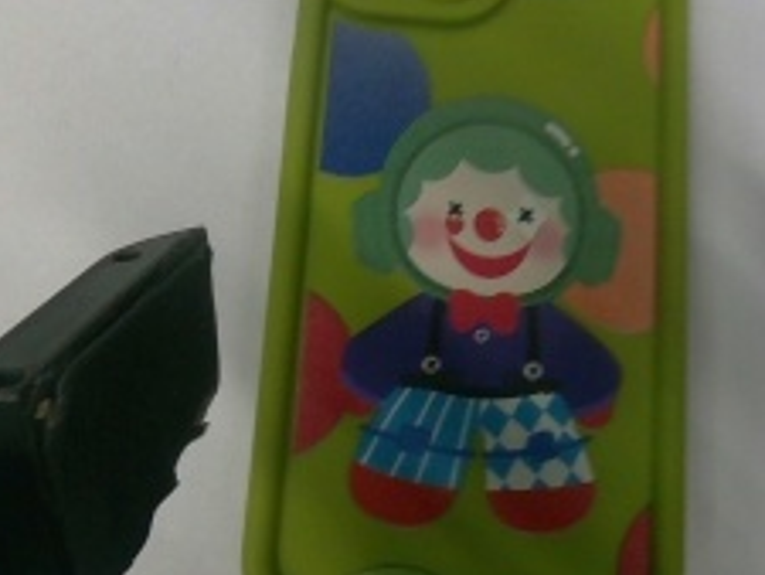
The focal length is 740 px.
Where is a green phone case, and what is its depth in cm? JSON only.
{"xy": [467, 495], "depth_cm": 12.7}
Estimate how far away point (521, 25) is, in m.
0.142
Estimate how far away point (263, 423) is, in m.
0.127
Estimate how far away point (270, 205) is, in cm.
14.4
